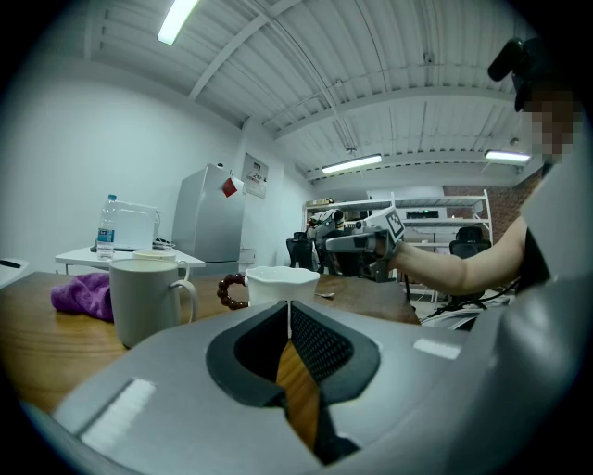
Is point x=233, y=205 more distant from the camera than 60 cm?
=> Yep.
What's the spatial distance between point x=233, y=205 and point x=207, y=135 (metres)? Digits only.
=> 1.270
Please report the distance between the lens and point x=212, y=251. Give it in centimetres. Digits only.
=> 109.3
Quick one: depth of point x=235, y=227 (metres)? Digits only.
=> 1.340
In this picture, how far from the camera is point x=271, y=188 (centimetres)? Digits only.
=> 228.4
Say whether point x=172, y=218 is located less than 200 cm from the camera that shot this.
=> Yep.
